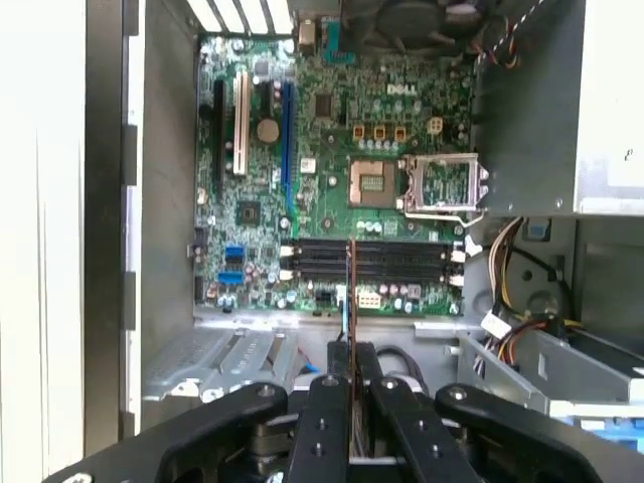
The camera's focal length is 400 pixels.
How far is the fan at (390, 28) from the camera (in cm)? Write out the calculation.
Physical size ≈ 9.1 cm
Endpoints: (342, 28), (480, 28)
Apparent size = 480 − 342 = 138 px
Depth = focal length × physical size / apparent size = 400 × 9.1 / 138 = 26.4 cm
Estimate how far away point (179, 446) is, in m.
0.086
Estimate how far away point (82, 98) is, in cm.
20.5
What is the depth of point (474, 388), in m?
0.112
